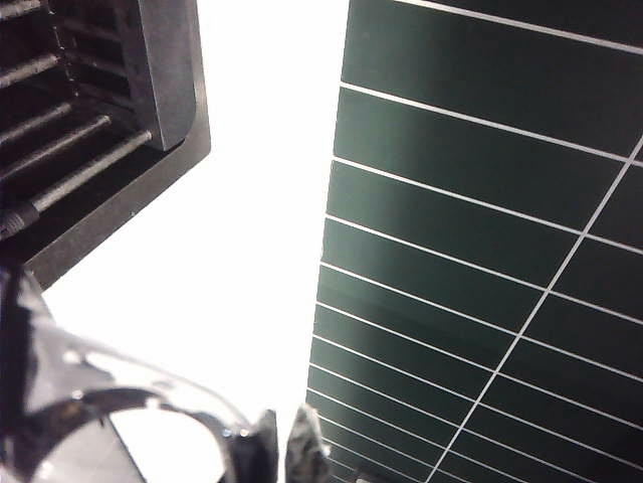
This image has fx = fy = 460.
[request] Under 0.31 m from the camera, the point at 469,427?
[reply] nope
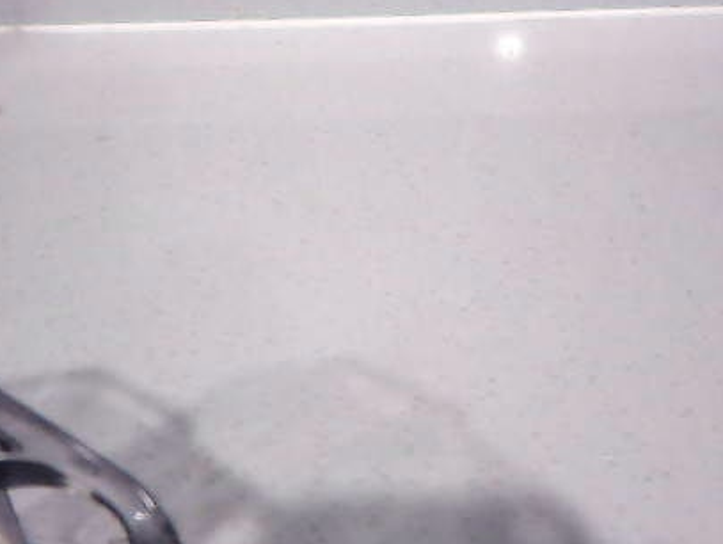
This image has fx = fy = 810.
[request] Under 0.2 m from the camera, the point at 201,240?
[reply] nope
